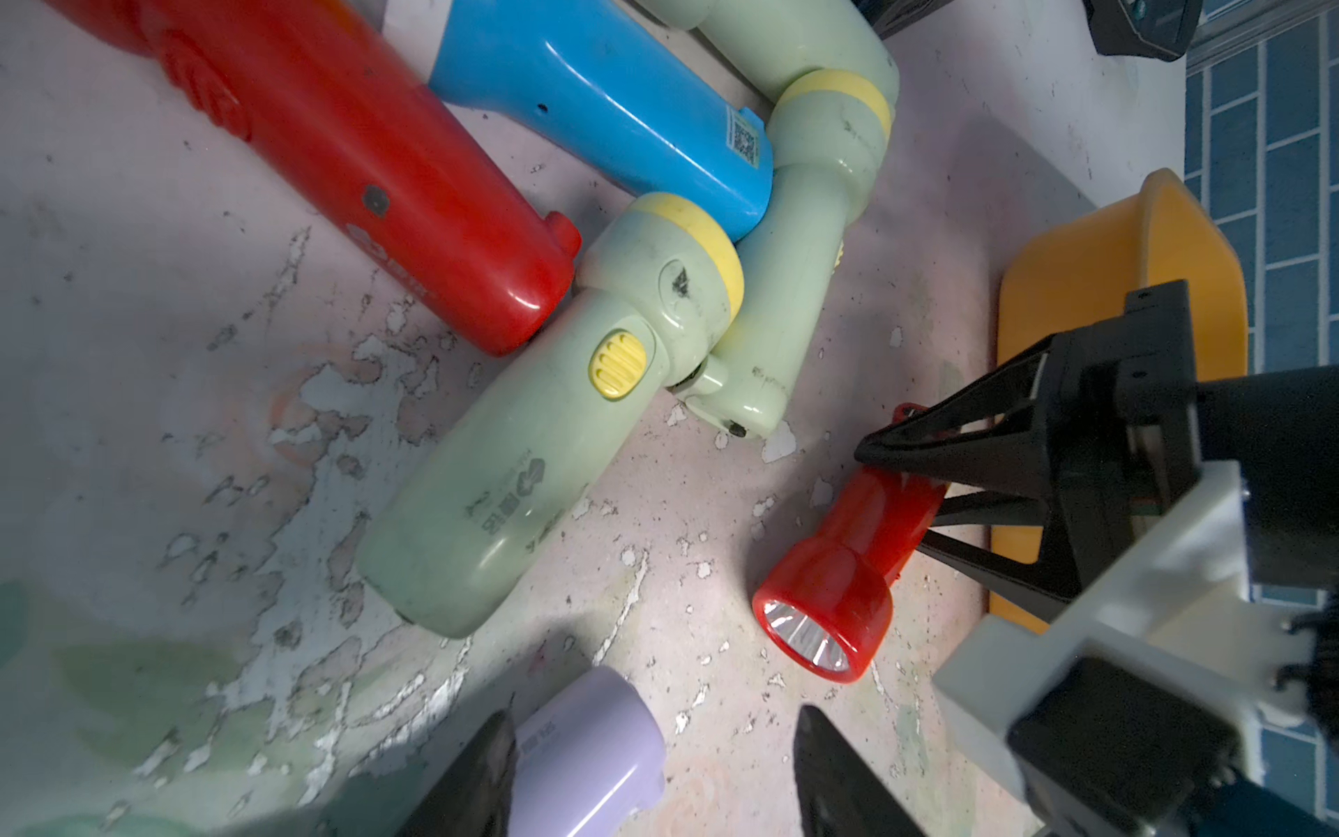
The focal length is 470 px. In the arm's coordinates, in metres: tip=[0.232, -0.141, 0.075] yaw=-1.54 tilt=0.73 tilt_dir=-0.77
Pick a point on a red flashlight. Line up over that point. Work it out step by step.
Red flashlight: pixel (825, 597)
Spot straight below the gripper: (546, 620)
Error right in the image ≈ 0.095 m
Error up in the image ≈ -0.001 m
Image right, in the arm's axes = (cos(yaw), sin(yaw)) = (cos(-1.54), sin(-1.54)) = (0.031, -1.000)
Image up, in the arm's axes = (-sin(yaw), cos(yaw)) = (1.000, 0.031)
Move = error right · image right + error up · image up = 0.095 · (0.031, -1.000) + (-0.001) · (1.000, 0.031) = (0.002, -0.095) m
Target = tip + move = (0.232, -0.141) + (0.002, -0.095) = (0.234, -0.236) m
Distance to move = √(0.002² + (-0.095)²) = 0.095 m
Lined up to begin with (within 0.02 m)? 0.095 ≥ 0.02, so no
